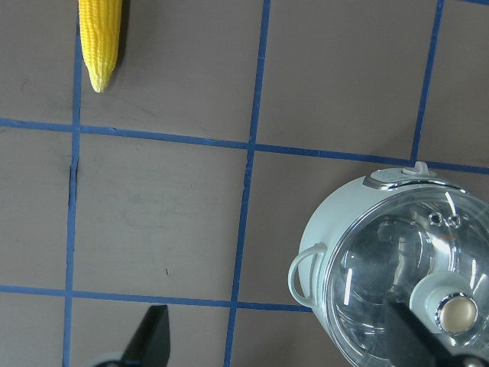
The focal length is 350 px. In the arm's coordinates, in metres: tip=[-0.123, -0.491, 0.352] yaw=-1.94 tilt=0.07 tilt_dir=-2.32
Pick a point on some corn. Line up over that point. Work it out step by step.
Corn: pixel (99, 14)
Spot straight below the gripper: (238, 192)
Error right in the image ≈ -0.165 m
Error up in the image ≈ 0.227 m
Image right, in the arm's axes = (cos(yaw), sin(yaw)) = (cos(-1.94), sin(-1.94)) = (-0.361, -0.933)
Image up, in the arm's axes = (-sin(yaw), cos(yaw)) = (0.933, -0.361)
Move = error right · image right + error up · image up = -0.165 · (-0.361, -0.933) + 0.227 · (0.933, -0.361) = (0.271, 0.072) m
Target = tip + move = (-0.123, -0.491) + (0.271, 0.072) = (0.148, -0.419) m
Length of the move = √(0.271² + 0.072²) = 0.280 m
Already lined up (within 0.02 m)? 0.280 ≥ 0.02, so no
